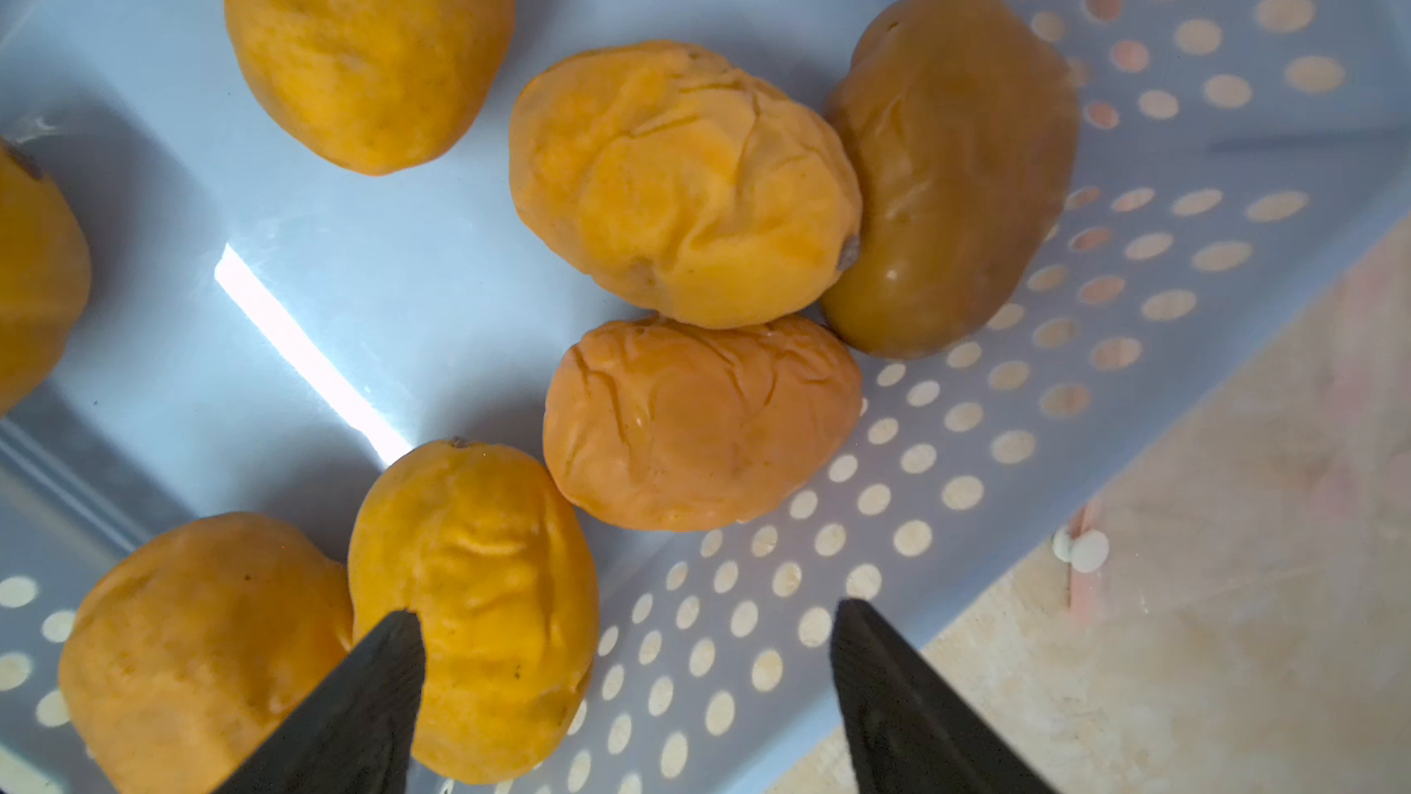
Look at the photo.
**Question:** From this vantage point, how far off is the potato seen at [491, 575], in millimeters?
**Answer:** 135 mm

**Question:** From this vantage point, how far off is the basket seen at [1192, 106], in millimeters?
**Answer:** 127 mm

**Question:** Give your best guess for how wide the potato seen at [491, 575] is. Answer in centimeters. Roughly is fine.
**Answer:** 6 cm

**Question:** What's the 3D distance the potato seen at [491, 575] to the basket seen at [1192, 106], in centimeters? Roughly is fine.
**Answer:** 19 cm

